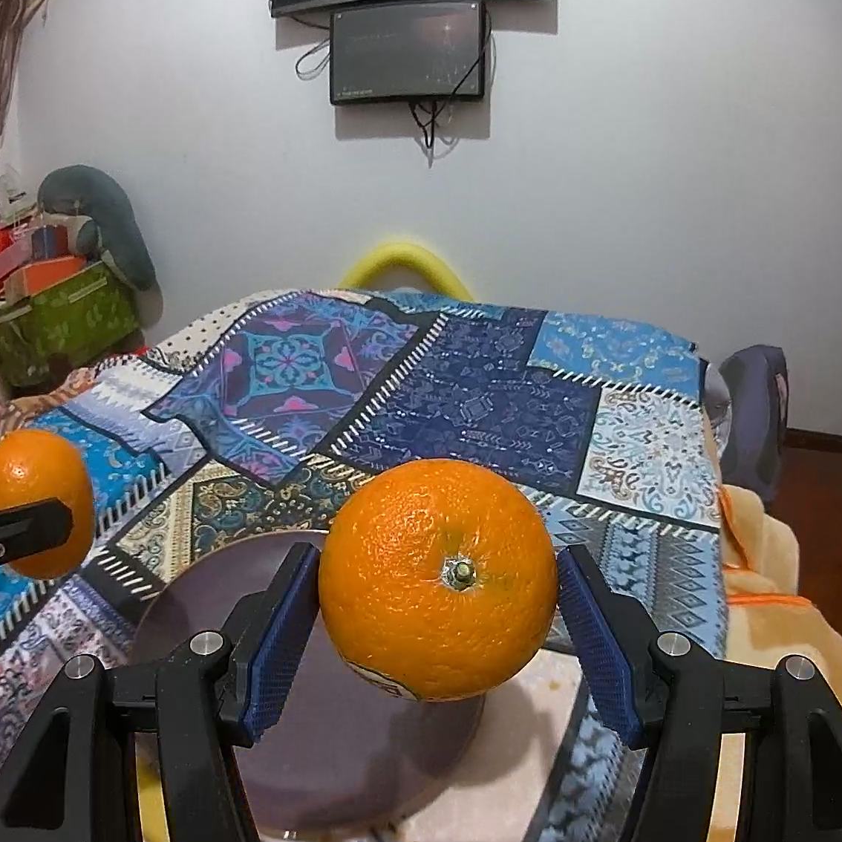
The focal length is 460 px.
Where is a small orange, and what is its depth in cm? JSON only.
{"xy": [439, 567], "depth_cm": 9.7}
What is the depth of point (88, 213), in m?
1.037
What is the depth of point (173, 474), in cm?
33.9
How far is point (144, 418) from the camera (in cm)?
39.0
